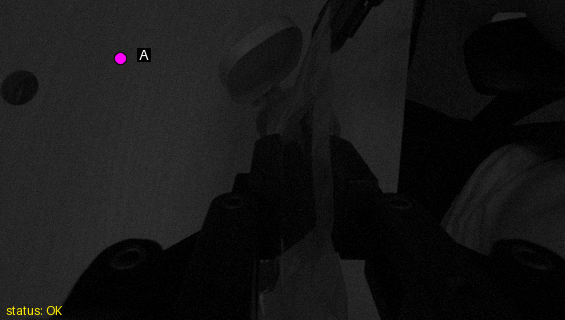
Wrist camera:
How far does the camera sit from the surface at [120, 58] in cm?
39.3
